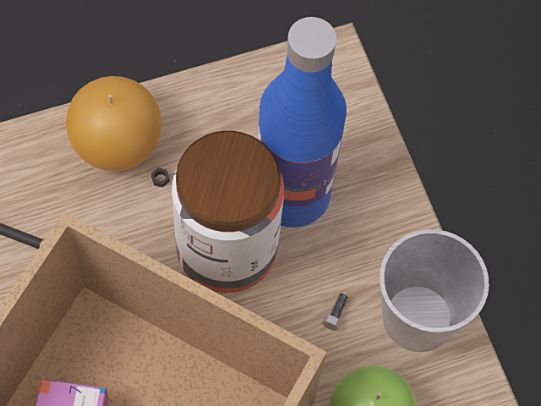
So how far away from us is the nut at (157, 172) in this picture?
102.5 cm
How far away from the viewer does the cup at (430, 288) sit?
99.3 cm
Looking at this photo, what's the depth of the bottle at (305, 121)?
87.2 cm
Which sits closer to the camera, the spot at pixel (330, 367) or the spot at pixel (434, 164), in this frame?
the spot at pixel (330, 367)
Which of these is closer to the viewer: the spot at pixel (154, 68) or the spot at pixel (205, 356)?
the spot at pixel (205, 356)
